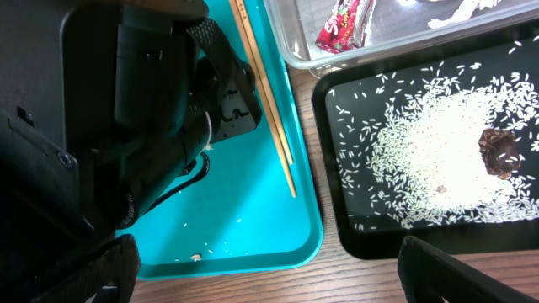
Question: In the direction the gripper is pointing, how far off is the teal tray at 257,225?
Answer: Approx. 0.193m

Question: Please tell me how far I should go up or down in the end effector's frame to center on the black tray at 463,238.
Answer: Down by 0.119m

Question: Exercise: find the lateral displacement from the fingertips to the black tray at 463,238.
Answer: Right by 0.194m

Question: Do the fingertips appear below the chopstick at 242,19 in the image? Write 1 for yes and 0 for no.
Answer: 1

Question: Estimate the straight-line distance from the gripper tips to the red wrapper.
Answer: Approx. 0.230m

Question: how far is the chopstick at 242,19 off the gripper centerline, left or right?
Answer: Left by 0.029m

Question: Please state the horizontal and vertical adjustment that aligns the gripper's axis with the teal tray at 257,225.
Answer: Left by 0.013m, then down by 0.151m

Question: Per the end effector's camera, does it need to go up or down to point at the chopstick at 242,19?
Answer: Up

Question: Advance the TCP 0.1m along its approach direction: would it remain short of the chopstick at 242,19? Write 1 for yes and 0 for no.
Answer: 1

